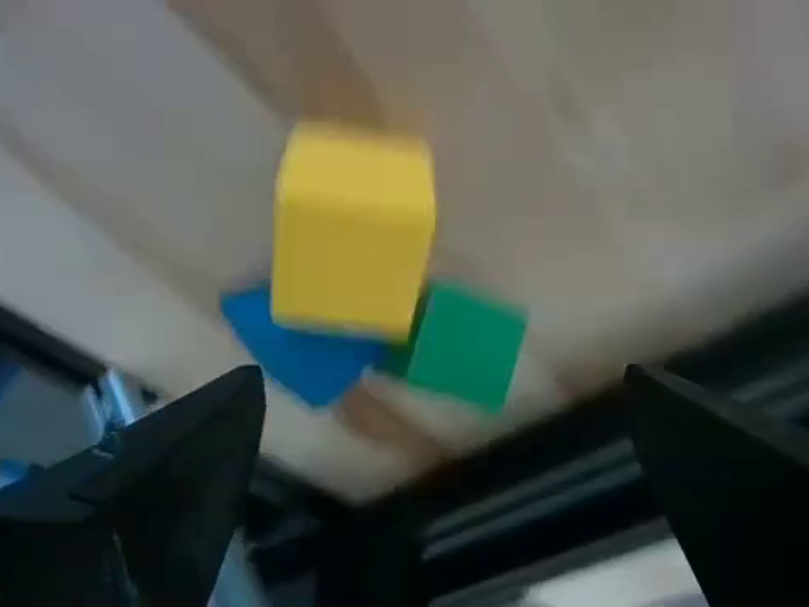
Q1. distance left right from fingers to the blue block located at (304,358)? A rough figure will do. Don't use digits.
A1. Left four centimetres

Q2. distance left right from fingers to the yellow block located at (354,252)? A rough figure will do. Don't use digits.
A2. Left two centimetres

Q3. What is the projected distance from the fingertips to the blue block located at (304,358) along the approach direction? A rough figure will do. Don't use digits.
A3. Four centimetres

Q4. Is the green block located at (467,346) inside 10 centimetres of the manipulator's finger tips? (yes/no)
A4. Yes

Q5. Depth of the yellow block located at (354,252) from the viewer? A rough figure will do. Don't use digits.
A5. Eleven centimetres

